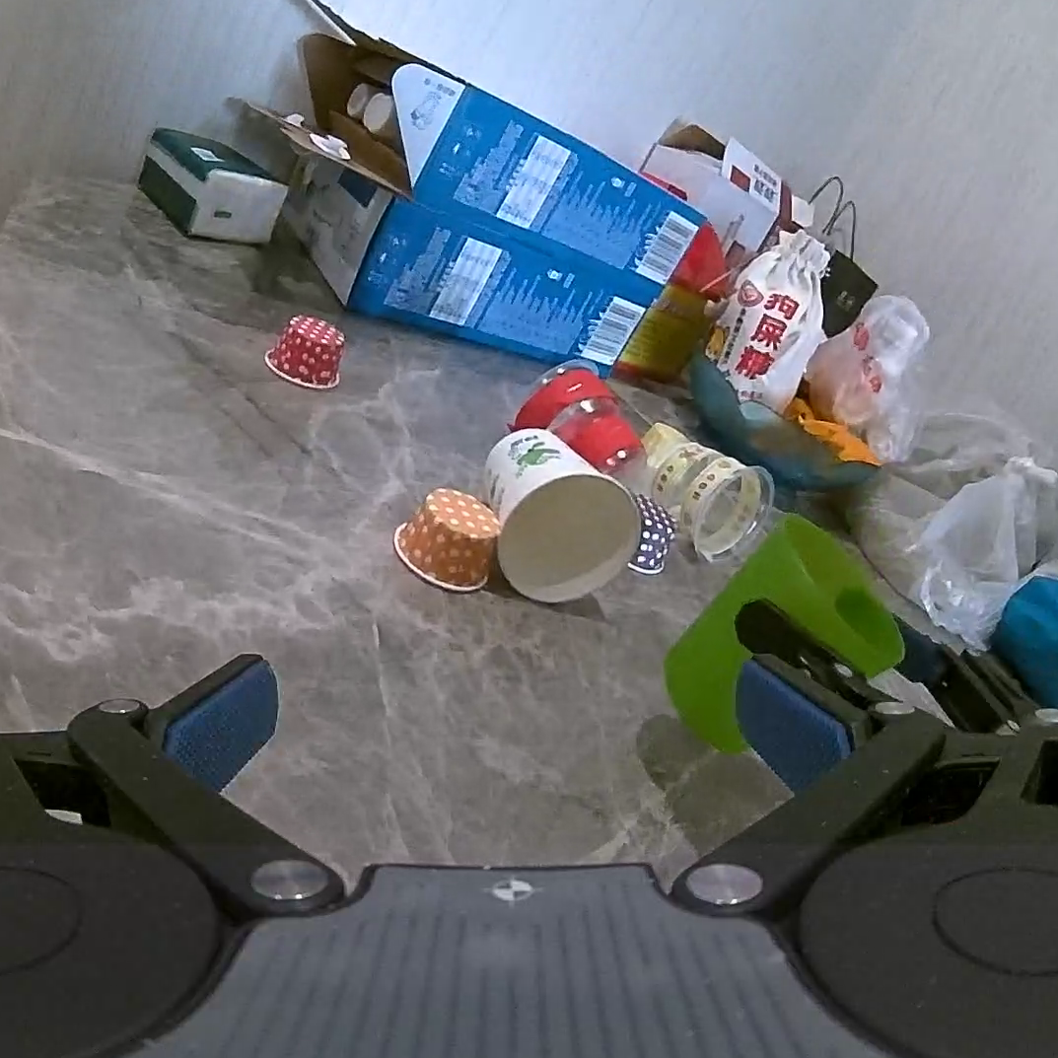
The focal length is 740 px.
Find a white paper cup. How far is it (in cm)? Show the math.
Position in the image: (567, 523)
Endpoints: (506, 578), (590, 466)
Size in the image = sqrt((590 - 506)^2 + (578 - 466)^2) = 140 px
Actual size: about 6.7 cm
Depth = focal length * actual size / size in the image = 740 * 6.7 / 140 = 35.4 cm
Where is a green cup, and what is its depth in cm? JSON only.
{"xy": [798, 571], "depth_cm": 24.4}
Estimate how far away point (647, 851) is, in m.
0.26
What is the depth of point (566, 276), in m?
0.66
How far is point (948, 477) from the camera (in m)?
0.74
